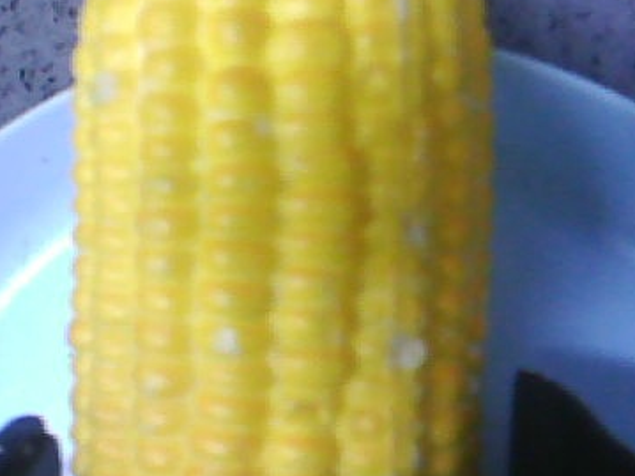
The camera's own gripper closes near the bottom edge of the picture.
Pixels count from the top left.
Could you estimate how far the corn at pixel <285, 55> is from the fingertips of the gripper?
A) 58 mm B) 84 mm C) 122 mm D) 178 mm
A)
